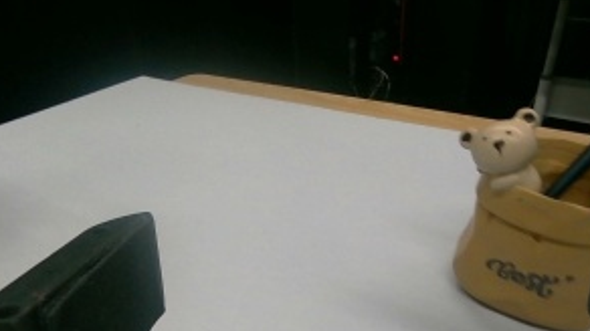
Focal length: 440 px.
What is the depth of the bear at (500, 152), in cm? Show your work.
Real size ~ 3.1 cm
Opposite edges: (499, 122), (502, 191)
Size in the image = sqrt((502 - 499)**2 + (191 - 122)**2) = 69 px
Distance from the camera = focal length * real size / size in the image = 440 * 3.1 / 69 = 19.8 cm
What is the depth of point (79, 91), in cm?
126.8
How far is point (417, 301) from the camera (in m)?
0.249
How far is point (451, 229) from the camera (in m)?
0.306
